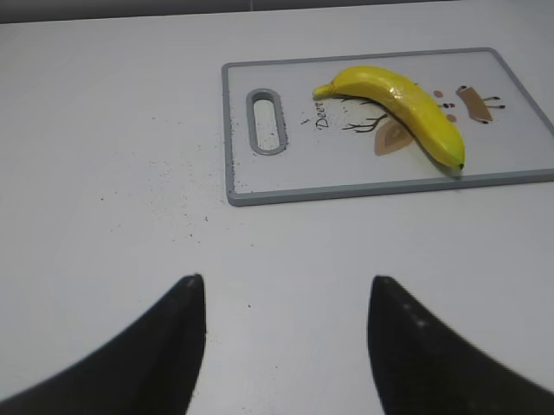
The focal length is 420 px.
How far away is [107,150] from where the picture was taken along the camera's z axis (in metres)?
0.479

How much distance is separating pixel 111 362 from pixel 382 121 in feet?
1.479

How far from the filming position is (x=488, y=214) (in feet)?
1.328

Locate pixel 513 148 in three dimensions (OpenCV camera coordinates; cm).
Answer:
(24.8, -5.0, 45.4)

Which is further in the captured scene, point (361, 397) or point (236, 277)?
point (236, 277)

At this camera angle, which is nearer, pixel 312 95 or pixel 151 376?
pixel 151 376

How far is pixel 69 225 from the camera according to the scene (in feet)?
1.367

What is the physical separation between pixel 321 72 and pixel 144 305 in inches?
14.04

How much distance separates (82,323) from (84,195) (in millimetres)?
141

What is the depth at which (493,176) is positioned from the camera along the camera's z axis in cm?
42.8

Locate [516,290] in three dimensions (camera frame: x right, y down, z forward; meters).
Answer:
(0.197, 0.079, 0.357)

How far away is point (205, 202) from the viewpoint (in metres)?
0.428

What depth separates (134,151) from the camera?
1.561ft

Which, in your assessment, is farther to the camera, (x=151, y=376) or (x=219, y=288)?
(x=219, y=288)

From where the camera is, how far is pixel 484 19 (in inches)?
24.04

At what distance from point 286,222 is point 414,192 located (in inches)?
5.23

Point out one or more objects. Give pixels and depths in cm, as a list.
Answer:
- yellow plastic banana (402, 107): 46.2 cm
- grey-rimmed white plastic cutting board (363, 185): 42.8 cm

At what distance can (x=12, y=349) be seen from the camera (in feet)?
1.124
